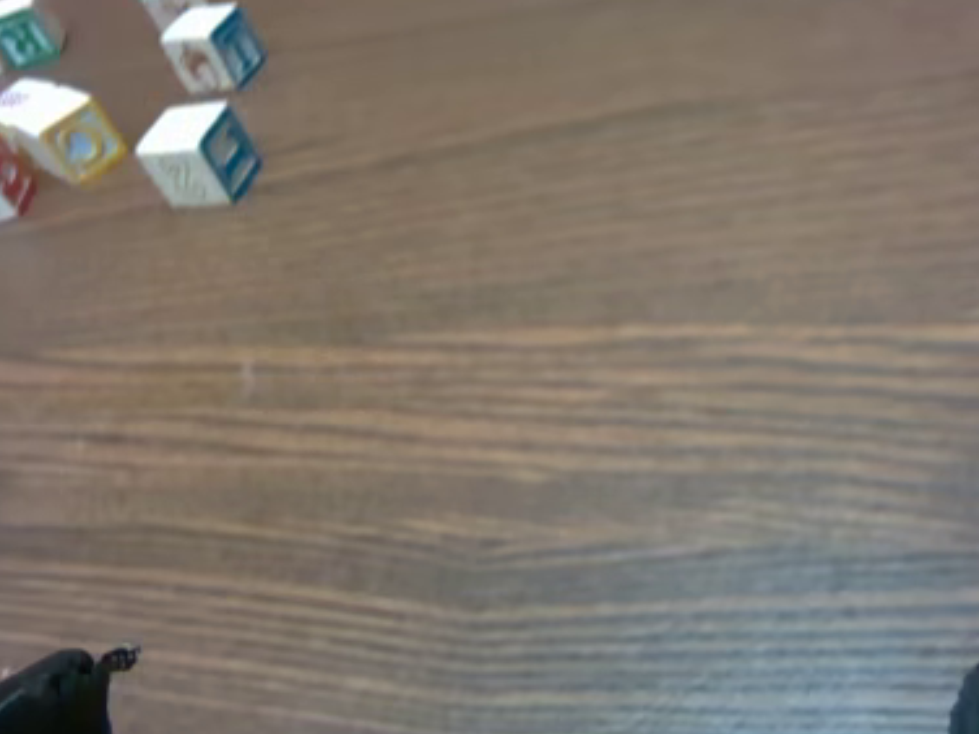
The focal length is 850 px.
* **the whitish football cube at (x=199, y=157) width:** 4.0 centimetres
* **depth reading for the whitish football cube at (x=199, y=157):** 32.8 centimetres
